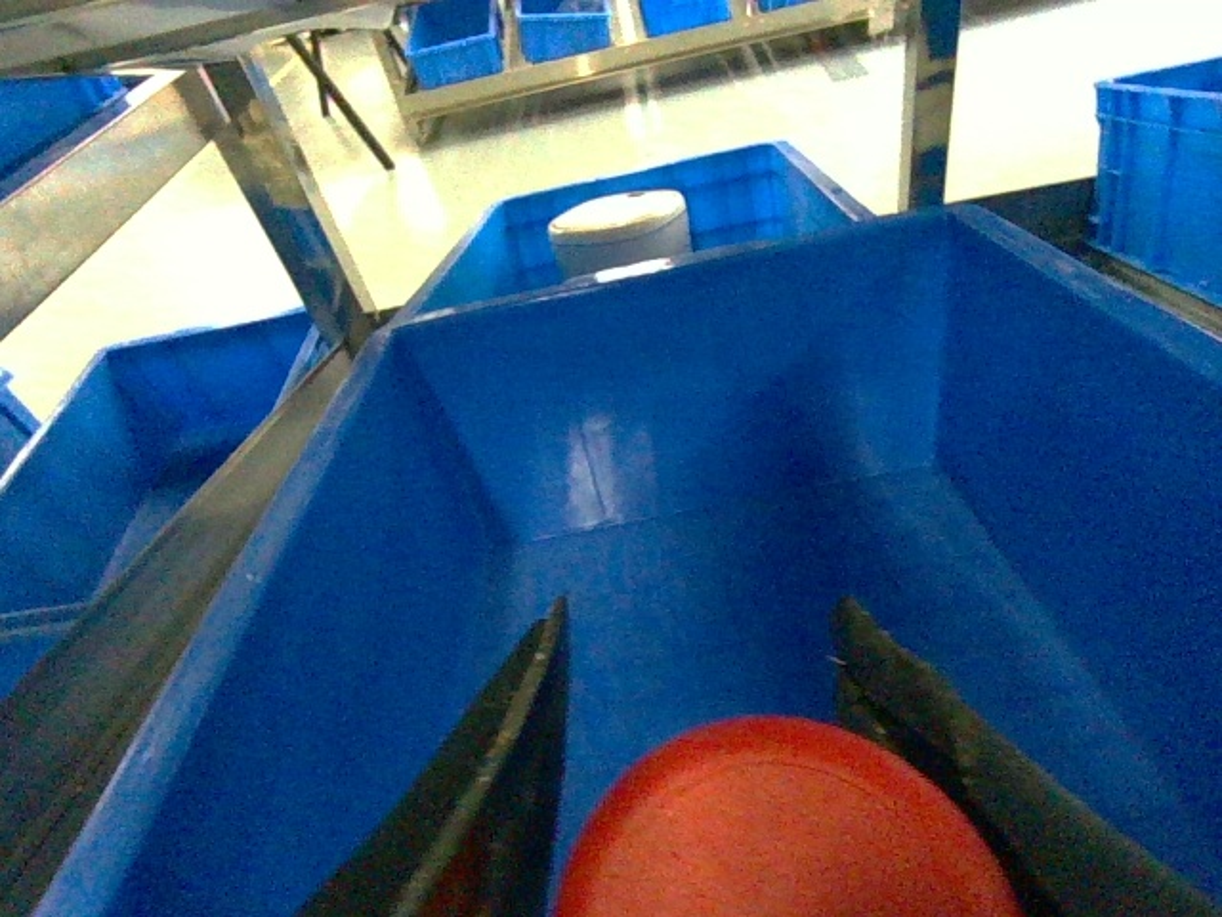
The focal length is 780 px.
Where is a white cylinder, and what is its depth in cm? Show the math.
Position in the image: (613, 230)
Endpoints: (552, 244), (687, 216)
Apparent size = √((687 - 552)² + (244 - 216)²) = 138 px
Actual size ≈ 13.8 cm
Distance from the camera = focal length × actual size / apparent size = 780 × 13.8 / 138 = 78.0 cm
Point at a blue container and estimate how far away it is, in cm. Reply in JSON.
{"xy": [1156, 220], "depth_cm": 71.7}
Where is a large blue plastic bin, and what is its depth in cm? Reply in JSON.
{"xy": [41, 109], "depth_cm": 60.9}
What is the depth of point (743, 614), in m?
0.450
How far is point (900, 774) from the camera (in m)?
0.074
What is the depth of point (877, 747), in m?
0.078
